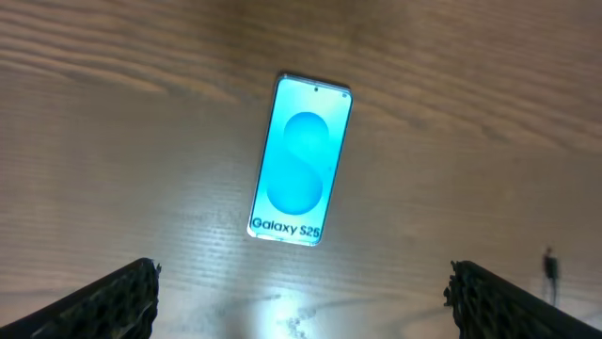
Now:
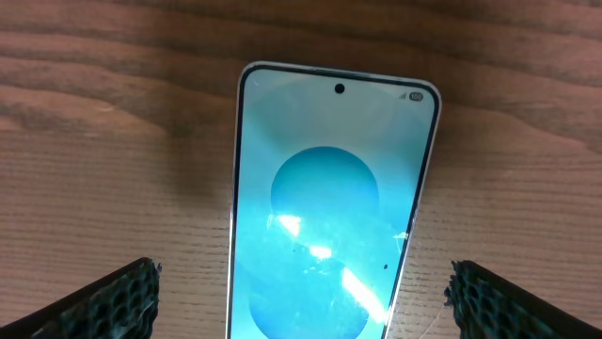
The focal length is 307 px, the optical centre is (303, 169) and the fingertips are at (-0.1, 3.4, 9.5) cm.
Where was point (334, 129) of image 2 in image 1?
[312, 105]
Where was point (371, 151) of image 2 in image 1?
[326, 115]
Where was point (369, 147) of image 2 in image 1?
[326, 114]
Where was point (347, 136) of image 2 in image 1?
[317, 108]
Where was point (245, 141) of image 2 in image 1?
[276, 107]
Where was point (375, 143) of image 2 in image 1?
[328, 112]
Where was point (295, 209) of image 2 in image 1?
[294, 138]
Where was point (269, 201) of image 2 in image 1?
[282, 133]
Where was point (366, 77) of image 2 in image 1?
[326, 86]
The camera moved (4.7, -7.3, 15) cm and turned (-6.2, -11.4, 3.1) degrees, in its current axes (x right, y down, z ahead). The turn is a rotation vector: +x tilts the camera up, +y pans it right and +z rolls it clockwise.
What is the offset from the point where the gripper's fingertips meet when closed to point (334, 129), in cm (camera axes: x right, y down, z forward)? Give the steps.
Match in image 1: (312, 105)
Lens distortion: small
With the camera's turn undone = (312, 105) rotated by (6.2, 11.4, -3.1) degrees = (371, 65)
Parallax in y = 65 − 129 = -64 px
Pixels from centre = 65 − 169 = -104 px
Depth = (focal length × move down − pixels from centre × move ahead) ÷ parallax = (307 × (-7.3) − (-104) × 15) ÷ (-64) = (-2241.1 − (-1560)) ÷ (-64) = -681.1 ÷ (-64) = 10.6 cm
Right of the camera = (x − centre x) × depth ÷ focal length = (334 − 303) × 10.6 ÷ 307 = 1.1 cm
Down from the camera = (y − centre y) × depth ÷ focal length = (129 − 169) × 10.6 ÷ 307 = -1.4 cm
From the fingertips = (right, down, depth) − fingertips = (1.1, -1.4, 10.6) − (-0.1, 3.4, 9.5) = (1.2, -4.8, 1.1) cm
Between the fingers? no
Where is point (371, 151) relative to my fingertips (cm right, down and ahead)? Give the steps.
Match in image 1: (326, 115)
Lens distortion: small
With the camera's turn undone = (326, 115) rotated by (6.2, 11.4, -3.1) degrees = (387, 74)
Parallax in y = 74 − 151 = -77 px
Pixels from centre = 74 − 169 = -95 px
Depth = (focal length × move down − pixels from centre × move ahead) ÷ parallax = (307 × (-7.3) − (-95) × 15) ÷ (-77) = (-2241.1 − (-1425)) ÷ (-77) = -816.1 ÷ (-77) = 10.6 cm
Right of the camera = (x − centre x) × depth ÷ focal length = (371 − 303) × 10.6 ÷ 307 = 2.3 cm
Down from the camera = (y − centre y) × depth ÷ focal length = (151 − 169) × 10.6 ÷ 307 = -0.6 cm
From the fingertips = (right, down, depth) − fingertips = (2.3, -0.6, 10.6) − (-0.1, 3.4, 9.5) = (2.4, -4.0, 1.1) cm
Between the fingers? no
